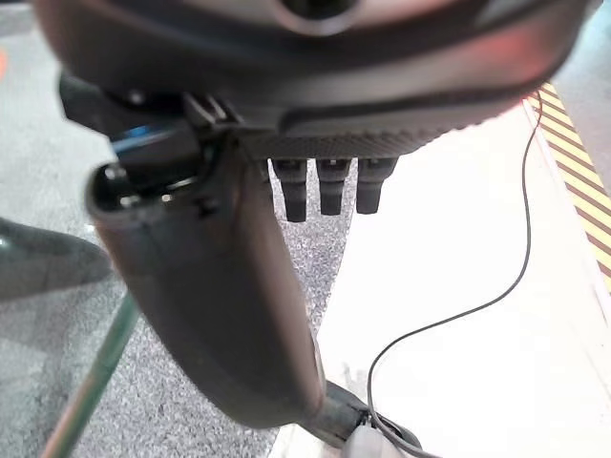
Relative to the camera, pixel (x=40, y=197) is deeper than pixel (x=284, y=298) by 559 mm.
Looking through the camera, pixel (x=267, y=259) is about 66 mm away.
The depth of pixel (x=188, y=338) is 65 mm.
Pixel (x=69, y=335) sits 504 mm from the camera.
